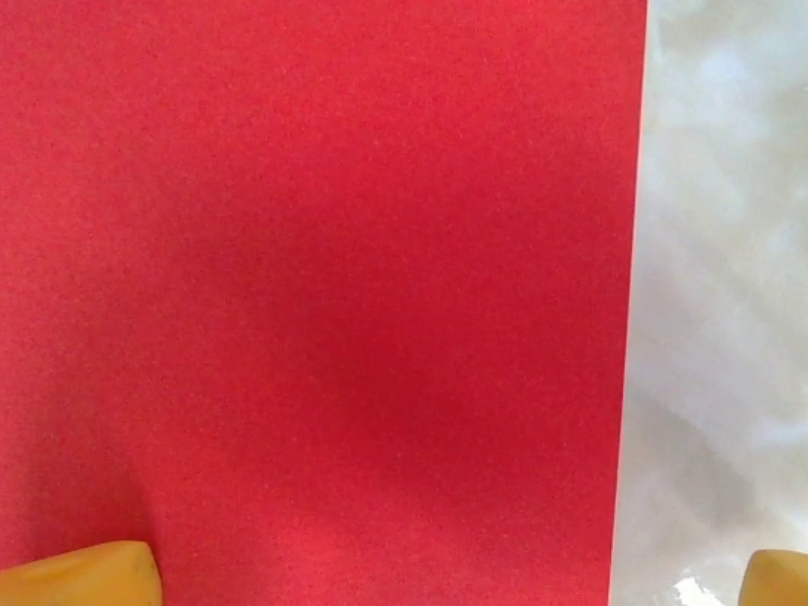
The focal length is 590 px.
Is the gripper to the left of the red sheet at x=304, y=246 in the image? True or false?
false

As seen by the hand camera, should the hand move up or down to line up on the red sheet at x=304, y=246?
up

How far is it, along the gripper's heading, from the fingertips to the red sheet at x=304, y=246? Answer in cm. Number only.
1.9

